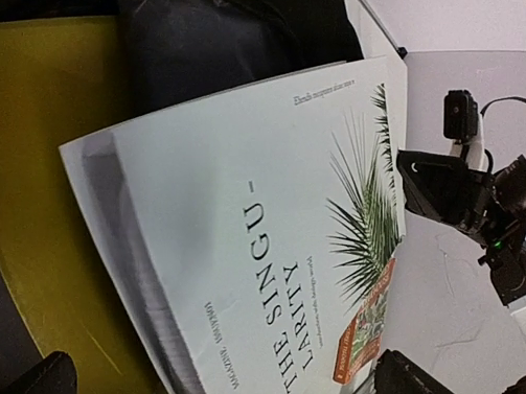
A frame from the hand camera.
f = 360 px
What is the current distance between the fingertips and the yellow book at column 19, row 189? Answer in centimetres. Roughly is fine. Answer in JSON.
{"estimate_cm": 10}
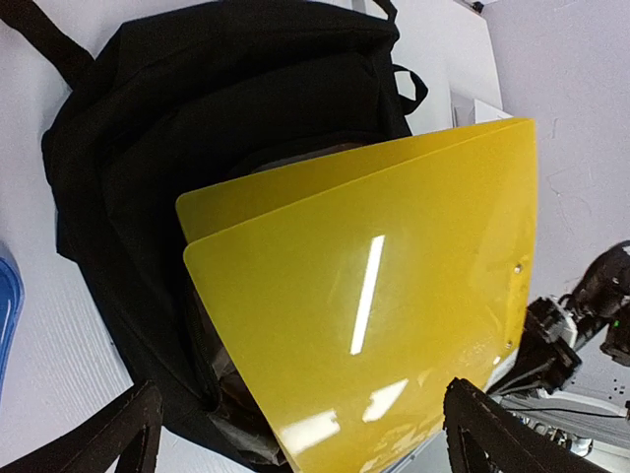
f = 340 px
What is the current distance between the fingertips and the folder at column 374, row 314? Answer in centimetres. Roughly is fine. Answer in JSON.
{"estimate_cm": 9}
